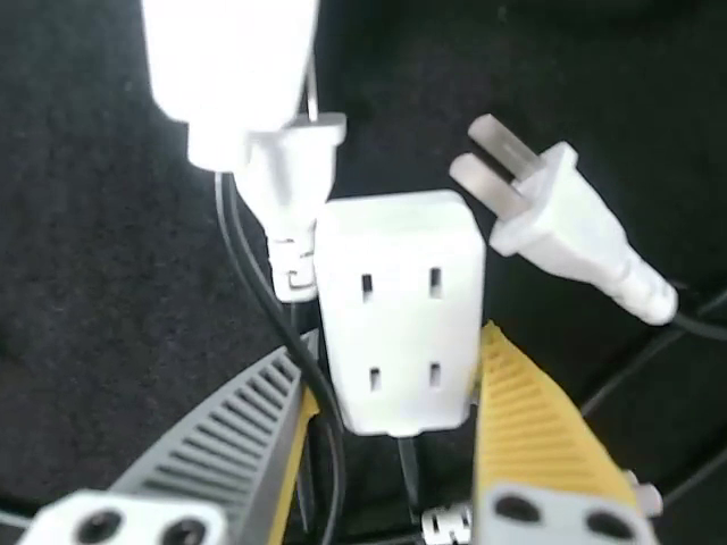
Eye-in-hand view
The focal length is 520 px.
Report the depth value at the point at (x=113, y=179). Approx. 0.110 m
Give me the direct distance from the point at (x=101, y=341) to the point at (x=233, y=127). Approx. 0.072 m
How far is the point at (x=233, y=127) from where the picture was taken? Approx. 0.080 m
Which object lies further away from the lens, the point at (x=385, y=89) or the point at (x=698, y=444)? The point at (x=698, y=444)
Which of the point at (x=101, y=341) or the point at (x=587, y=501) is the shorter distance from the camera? The point at (x=587, y=501)
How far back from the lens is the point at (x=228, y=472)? Approx. 0.084 m
